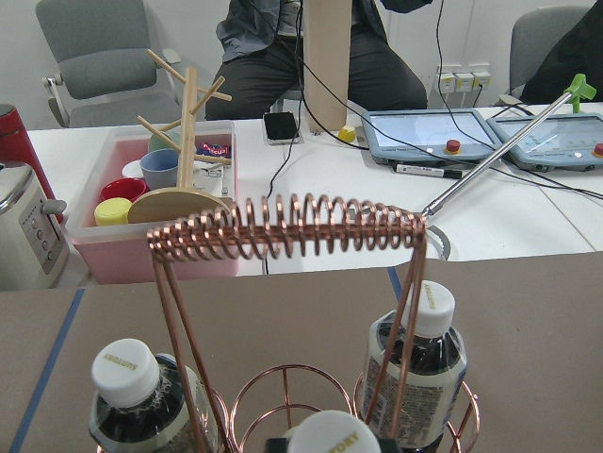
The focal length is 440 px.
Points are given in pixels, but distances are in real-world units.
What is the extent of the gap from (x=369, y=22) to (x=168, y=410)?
140.2 cm

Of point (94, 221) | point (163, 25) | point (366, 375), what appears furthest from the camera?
point (163, 25)

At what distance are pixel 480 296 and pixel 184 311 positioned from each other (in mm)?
449

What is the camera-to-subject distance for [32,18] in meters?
2.036

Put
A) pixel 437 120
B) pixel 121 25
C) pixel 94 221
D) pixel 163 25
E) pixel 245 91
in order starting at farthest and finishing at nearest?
pixel 163 25 → pixel 121 25 → pixel 245 91 → pixel 437 120 → pixel 94 221

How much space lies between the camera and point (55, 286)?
2.237 feet

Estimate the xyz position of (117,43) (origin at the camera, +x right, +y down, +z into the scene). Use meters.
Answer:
(-0.846, -0.848, 2.005)

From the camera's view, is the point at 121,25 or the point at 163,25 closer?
the point at 121,25

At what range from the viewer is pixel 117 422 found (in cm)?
23.2

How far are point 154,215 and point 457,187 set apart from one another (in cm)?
55.7

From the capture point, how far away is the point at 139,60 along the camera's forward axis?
203.8cm

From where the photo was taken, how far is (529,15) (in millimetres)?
1531

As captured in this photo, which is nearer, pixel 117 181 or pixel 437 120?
pixel 117 181

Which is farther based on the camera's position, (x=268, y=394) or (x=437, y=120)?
(x=437, y=120)

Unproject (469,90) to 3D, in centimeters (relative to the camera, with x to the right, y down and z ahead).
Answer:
(93.8, -77.6, 245.1)

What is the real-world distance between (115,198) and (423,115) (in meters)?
0.759

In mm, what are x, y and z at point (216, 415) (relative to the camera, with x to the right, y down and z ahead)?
(-48, 104, 245)

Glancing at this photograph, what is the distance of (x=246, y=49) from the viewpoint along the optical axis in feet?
4.274

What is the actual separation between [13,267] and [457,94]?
242.0 cm

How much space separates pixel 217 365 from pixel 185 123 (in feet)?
1.466

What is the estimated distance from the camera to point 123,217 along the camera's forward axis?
0.662m

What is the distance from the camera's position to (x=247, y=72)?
126.8 cm

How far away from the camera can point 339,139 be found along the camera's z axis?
1.046m
